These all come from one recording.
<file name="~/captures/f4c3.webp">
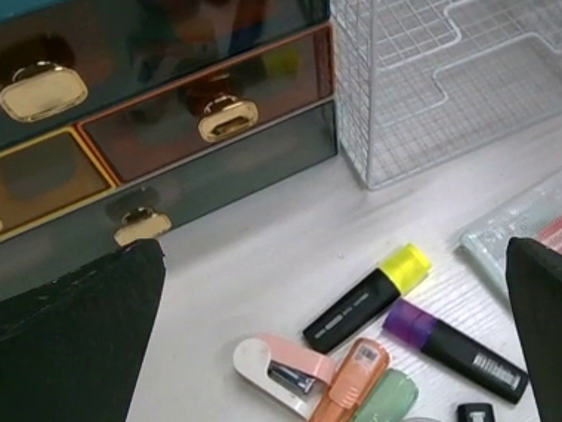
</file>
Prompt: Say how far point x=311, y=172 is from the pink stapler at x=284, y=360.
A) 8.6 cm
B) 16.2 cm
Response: B) 16.2 cm

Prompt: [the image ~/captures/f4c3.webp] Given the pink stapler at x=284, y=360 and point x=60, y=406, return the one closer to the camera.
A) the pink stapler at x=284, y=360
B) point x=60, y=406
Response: B) point x=60, y=406

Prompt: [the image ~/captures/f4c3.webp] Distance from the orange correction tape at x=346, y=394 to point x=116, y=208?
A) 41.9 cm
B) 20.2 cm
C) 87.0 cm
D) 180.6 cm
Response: B) 20.2 cm

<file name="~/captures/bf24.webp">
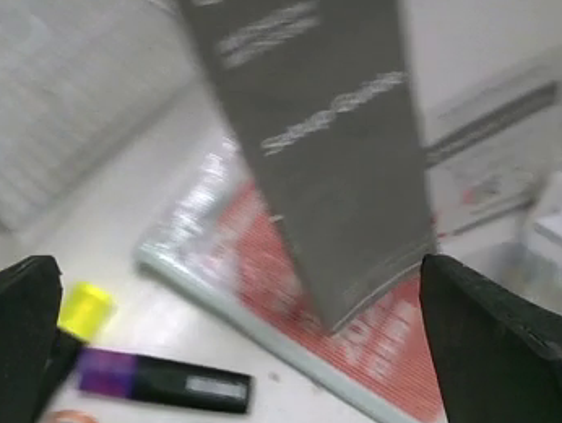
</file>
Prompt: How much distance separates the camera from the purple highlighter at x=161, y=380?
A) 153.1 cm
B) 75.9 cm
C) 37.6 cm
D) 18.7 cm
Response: C) 37.6 cm

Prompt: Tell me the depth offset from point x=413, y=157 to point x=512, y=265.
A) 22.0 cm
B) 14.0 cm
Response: B) 14.0 cm

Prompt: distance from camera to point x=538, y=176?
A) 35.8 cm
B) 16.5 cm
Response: A) 35.8 cm

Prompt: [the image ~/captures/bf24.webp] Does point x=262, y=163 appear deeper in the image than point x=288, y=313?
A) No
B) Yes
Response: A) No

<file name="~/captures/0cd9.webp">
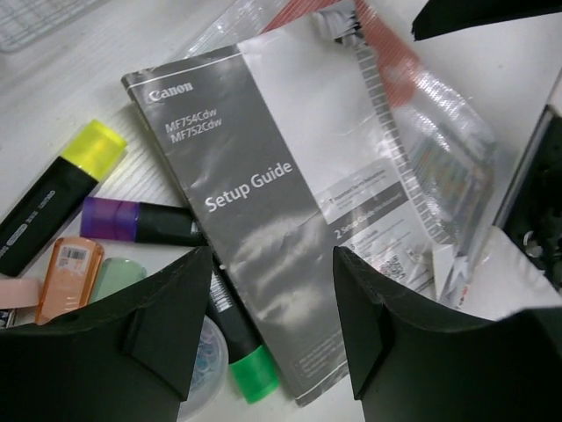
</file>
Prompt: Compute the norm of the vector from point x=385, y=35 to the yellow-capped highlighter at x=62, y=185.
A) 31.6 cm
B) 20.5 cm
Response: A) 31.6 cm

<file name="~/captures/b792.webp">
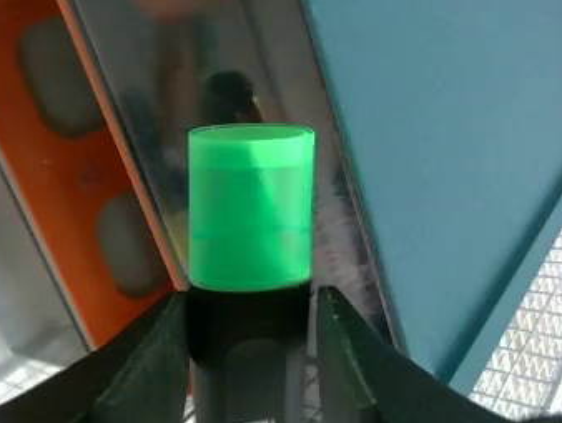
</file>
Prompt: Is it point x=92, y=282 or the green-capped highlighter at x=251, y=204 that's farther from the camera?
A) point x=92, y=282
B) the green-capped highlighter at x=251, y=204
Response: A) point x=92, y=282

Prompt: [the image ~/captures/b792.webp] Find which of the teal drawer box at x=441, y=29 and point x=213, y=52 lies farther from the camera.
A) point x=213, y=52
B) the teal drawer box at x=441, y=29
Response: B) the teal drawer box at x=441, y=29

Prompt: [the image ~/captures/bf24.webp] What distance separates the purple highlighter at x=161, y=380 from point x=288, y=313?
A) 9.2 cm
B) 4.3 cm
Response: A) 9.2 cm

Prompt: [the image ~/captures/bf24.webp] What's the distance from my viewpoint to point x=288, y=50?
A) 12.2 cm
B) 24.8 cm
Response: B) 24.8 cm

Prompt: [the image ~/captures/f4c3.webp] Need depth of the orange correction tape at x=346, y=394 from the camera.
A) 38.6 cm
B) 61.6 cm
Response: A) 38.6 cm

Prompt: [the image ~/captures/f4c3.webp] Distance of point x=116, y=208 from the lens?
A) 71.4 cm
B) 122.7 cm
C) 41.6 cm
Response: C) 41.6 cm

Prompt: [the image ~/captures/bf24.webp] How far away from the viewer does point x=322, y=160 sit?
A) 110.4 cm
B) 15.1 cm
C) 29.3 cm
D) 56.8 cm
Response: C) 29.3 cm

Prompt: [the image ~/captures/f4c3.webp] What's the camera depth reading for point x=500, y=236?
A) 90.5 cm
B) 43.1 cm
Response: B) 43.1 cm

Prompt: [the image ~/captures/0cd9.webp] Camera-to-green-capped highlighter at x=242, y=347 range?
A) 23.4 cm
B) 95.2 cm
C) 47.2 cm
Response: A) 23.4 cm

